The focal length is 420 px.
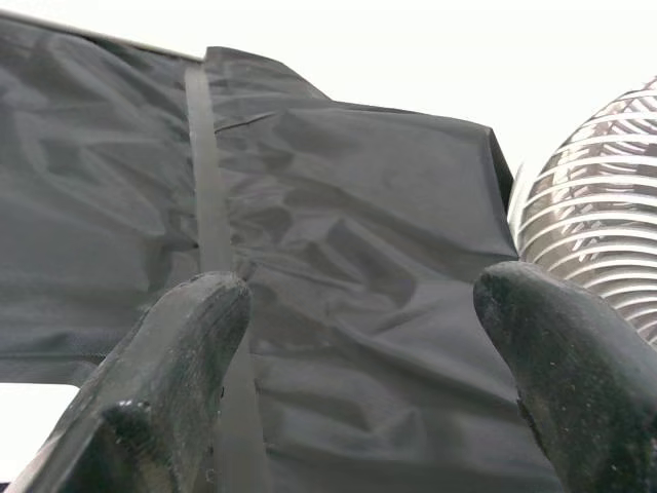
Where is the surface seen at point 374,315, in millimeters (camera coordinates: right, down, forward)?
(20, 32, 176)

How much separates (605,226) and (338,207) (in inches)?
5.85

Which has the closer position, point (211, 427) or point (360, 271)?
point (211, 427)

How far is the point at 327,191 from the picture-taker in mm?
246

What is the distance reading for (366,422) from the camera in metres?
0.143

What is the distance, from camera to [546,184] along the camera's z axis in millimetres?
258

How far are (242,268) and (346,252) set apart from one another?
52 millimetres

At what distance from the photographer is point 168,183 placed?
8.72 inches

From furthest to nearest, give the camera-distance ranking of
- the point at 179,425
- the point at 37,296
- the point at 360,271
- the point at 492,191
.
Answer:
the point at 492,191 > the point at 360,271 > the point at 37,296 > the point at 179,425

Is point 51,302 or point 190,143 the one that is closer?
point 51,302

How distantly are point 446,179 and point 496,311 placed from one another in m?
0.196

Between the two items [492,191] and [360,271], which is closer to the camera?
[360,271]

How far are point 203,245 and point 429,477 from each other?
5.10 inches

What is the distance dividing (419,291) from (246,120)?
0.178 meters

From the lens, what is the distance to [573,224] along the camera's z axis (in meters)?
0.244

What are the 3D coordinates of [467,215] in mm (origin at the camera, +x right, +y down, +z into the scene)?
(86, -16, 254)

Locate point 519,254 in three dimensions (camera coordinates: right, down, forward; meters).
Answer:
(0.120, 0.009, 0.258)

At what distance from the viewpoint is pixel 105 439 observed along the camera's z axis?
54 mm

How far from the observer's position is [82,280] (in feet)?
0.506

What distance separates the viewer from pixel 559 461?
0.070 meters

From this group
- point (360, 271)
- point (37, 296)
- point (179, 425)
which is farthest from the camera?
point (360, 271)

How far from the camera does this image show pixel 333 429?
139mm

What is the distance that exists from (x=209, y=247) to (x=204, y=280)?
10.9cm
